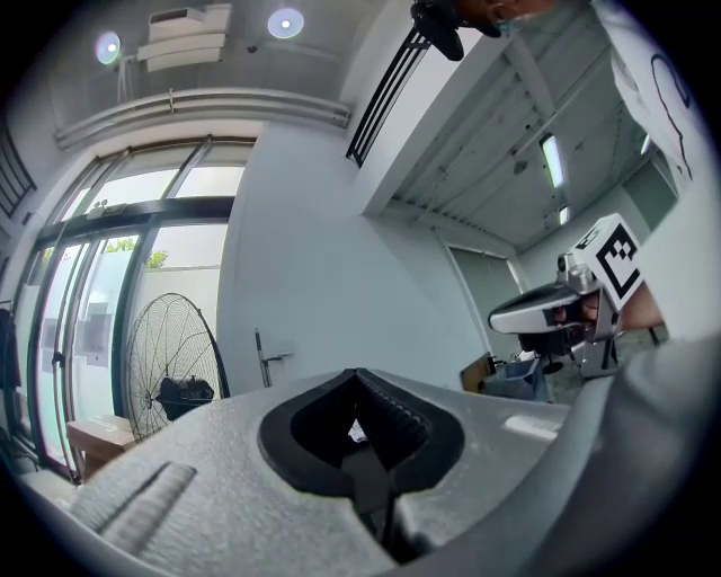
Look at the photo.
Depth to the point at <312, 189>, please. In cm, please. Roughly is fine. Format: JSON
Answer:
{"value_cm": 155}
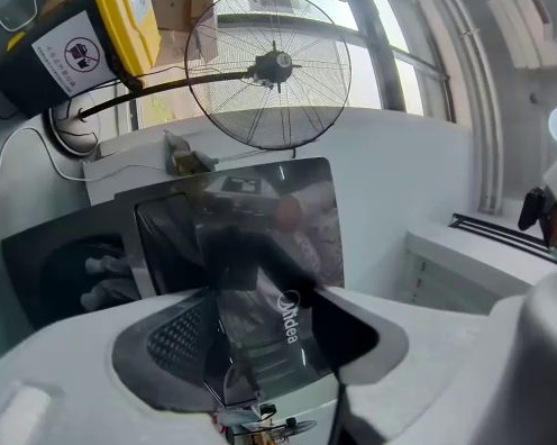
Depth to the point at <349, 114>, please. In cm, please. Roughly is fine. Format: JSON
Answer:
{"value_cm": 105}
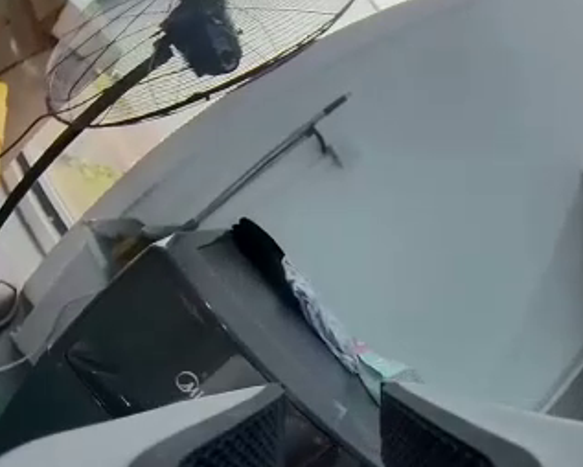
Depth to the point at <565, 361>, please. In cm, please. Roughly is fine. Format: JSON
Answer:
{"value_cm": 113}
